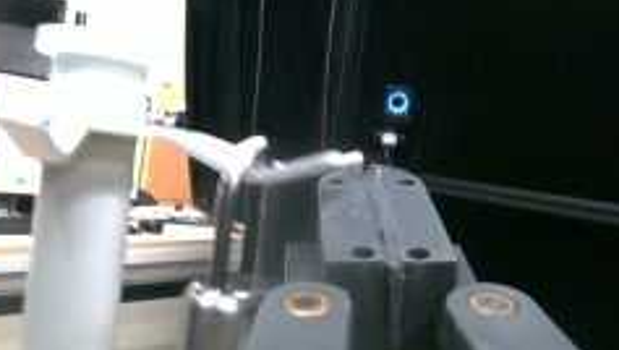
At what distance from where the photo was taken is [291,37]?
4.987ft

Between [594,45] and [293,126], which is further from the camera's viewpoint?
[293,126]

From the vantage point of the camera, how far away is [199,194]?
213.5 cm

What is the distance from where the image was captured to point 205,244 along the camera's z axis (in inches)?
66.77

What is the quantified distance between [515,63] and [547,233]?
15.17 inches

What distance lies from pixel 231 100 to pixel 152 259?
78.6 cm

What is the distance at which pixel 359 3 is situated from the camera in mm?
1400

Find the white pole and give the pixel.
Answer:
(79, 283)

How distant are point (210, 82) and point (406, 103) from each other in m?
0.913

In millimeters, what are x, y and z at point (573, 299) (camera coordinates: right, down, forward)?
(541, 255, 1155)

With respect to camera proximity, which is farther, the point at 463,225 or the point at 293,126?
the point at 293,126

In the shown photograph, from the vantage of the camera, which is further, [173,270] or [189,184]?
[189,184]

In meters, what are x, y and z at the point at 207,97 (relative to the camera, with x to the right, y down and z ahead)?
(-0.381, -0.288, 2.114)

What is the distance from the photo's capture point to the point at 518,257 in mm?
1238

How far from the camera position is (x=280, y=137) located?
1520mm

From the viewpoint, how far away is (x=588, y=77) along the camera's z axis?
1168 mm

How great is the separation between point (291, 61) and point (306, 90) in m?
0.098

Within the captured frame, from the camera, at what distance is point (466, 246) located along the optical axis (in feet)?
4.357
